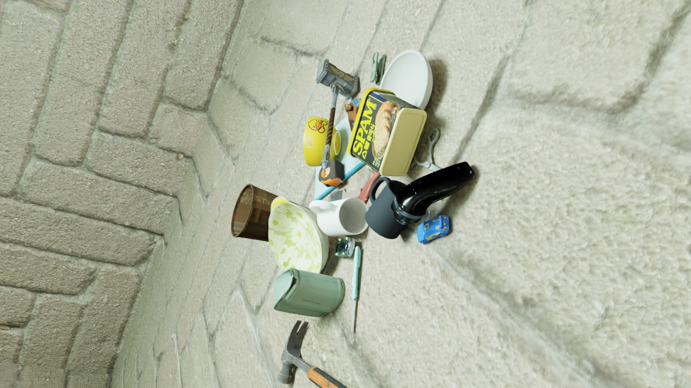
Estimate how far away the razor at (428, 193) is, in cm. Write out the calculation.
Edges: (395, 217), (468, 163)
Physical span across the line of sight ≈ 14.3 cm
Span in pixels = √((468 - 395)² + (217 - 163)²) = 91 px
Focal length ≈ 500 px
Distance from the camera = focal length · physical span / span in pixels = 500 · 14.3 / 91 = 78.6 cm
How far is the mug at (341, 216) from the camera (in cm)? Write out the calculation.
Edges: (309, 208), (365, 204)
Physical span across the line of sight ≈ 11.5 cm
Span in pixels = √((365 - 309)² + (208 - 204)²) = 56 px
Distance from the camera = focal length · physical span / span in pixels = 500 · 11.5 / 56 = 102.7 cm
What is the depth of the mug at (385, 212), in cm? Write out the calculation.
Edges: (385, 177), (385, 238)
Physical span across the line of sight ≈ 10.8 cm
Span in pixels = 238 - 177 = 61 px
Distance from the camera = focal length · physical span / span in pixels = 500 · 10.8 / 61 = 88.5 cm
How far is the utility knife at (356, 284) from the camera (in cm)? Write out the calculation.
Edges: (358, 245), (353, 333)
Physical span across the line of sight ≈ 17.1 cm
Span in pixels = √((358 - 353)² + (333 - 245)²) = 88 px
Distance from the camera = focal length · physical span / span in pixels = 500 · 17.1 / 88 = 97.2 cm
